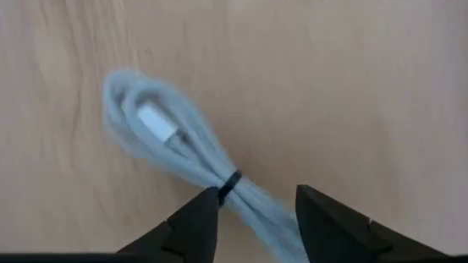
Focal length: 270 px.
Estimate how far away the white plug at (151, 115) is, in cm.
12.3
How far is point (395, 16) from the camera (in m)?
0.13
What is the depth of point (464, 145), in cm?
12.6
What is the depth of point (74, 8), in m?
0.13
